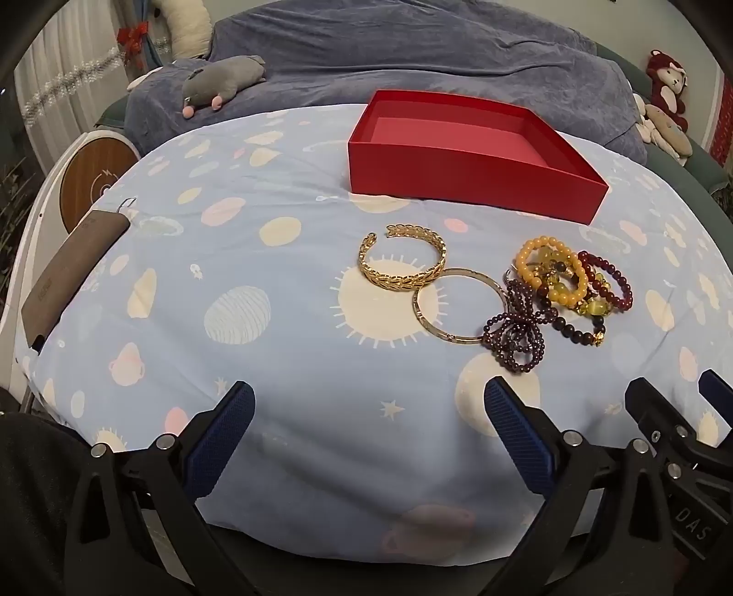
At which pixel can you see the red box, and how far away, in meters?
[472, 174], 0.201 meters

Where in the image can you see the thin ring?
(460, 305)

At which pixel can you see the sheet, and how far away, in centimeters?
(275, 321), 16.2 centimeters

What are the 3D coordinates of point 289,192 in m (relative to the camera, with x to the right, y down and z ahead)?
(-0.073, -0.098, 0.244)

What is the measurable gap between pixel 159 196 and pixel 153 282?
0.181 metres

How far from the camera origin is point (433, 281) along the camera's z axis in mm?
176

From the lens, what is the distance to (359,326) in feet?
0.521

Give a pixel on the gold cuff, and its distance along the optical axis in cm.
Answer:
(403, 261), 18.7 cm

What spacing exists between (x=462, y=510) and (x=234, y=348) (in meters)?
0.150

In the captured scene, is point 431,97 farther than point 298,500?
Yes

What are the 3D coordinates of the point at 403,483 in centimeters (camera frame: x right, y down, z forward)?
(1.7, 8.4, 10.7)

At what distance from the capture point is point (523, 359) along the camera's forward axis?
140mm

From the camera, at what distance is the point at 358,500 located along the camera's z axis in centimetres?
10.3

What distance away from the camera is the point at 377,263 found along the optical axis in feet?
0.611

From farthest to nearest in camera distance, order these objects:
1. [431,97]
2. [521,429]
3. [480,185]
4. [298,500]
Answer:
[431,97] > [480,185] > [298,500] > [521,429]

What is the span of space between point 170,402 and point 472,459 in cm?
16.8

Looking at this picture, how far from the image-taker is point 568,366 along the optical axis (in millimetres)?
134

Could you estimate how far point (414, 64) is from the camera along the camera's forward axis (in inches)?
35.14

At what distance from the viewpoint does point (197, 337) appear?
156mm

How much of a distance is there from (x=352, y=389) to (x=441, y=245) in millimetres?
112

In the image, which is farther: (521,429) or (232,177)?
(232,177)
